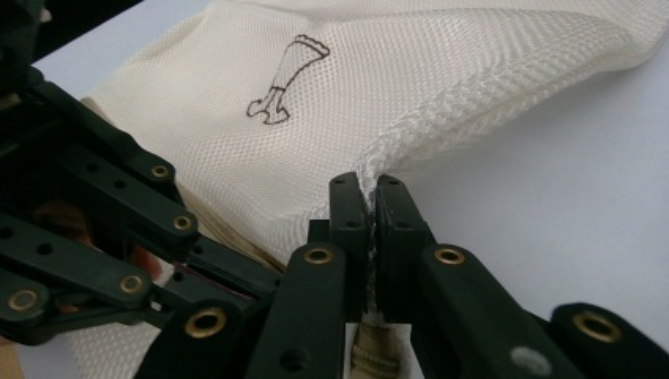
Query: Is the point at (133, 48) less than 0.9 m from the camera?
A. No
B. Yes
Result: B
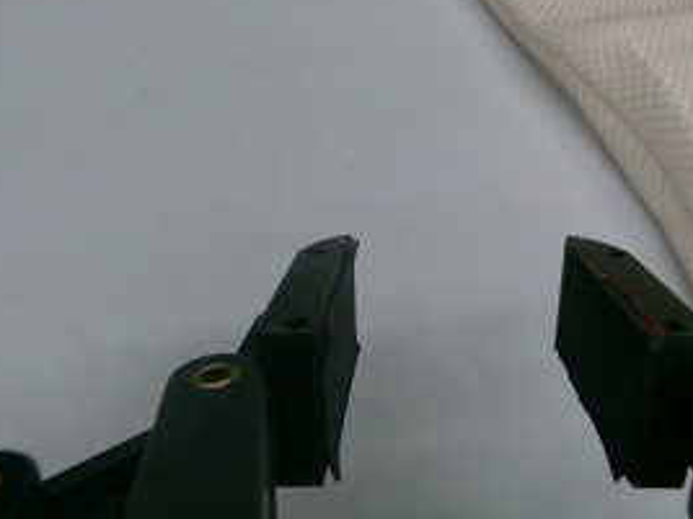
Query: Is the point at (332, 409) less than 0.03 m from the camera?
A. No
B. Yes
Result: A
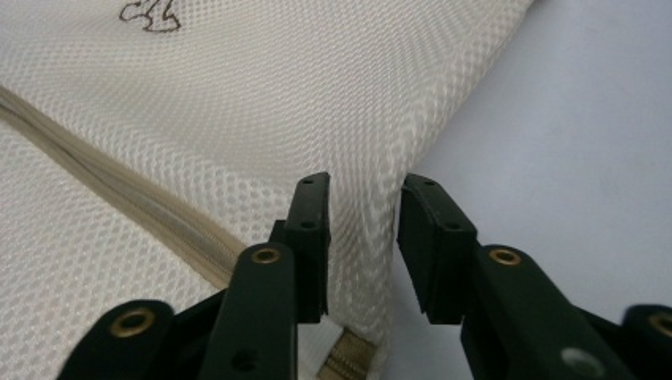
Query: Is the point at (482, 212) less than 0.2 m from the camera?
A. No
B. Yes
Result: B
